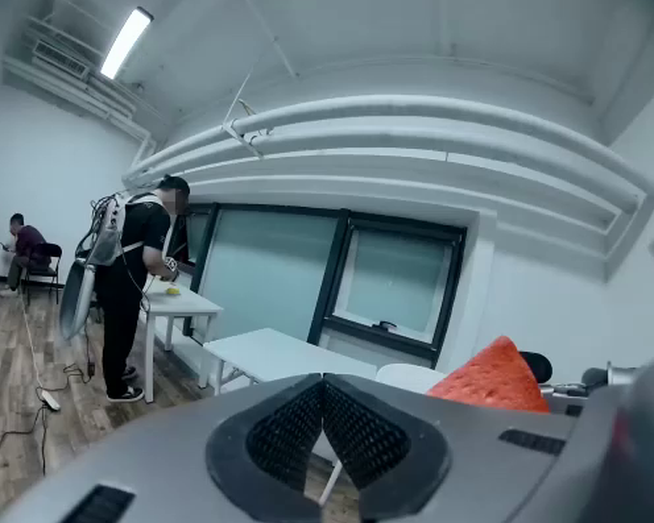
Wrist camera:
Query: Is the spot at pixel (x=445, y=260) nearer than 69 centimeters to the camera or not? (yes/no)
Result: no
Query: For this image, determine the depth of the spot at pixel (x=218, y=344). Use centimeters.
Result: 83.7 centimeters or so.
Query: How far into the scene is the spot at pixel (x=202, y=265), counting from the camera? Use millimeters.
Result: 2138 millimeters, roughly.
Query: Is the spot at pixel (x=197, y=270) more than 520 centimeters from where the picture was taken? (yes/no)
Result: no
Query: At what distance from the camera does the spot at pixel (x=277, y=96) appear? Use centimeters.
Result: Maybe 189.2 centimeters.
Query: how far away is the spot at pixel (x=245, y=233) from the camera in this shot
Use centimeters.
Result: It's 200.8 centimeters away.
